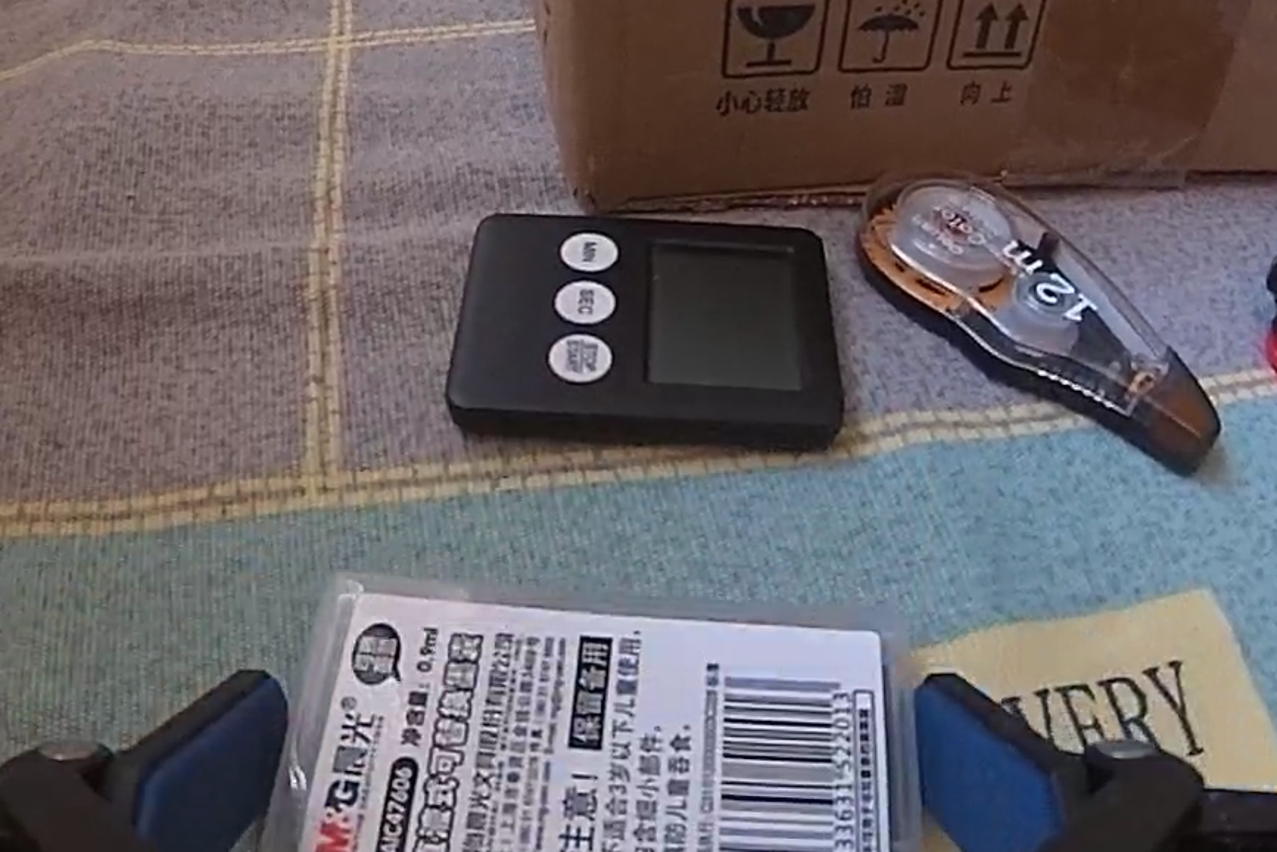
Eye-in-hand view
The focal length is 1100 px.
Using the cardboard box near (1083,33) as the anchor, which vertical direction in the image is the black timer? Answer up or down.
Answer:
Down.
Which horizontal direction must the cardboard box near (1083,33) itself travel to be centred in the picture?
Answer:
Left.
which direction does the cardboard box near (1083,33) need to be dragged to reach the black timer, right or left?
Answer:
Left.
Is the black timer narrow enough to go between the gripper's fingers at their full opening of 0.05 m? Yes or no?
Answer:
No.
